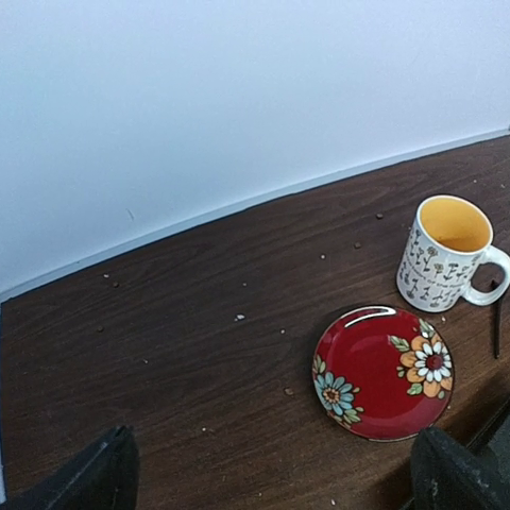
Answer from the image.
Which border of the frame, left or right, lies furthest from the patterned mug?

left

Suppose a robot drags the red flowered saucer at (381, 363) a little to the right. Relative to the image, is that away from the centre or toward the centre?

away from the centre

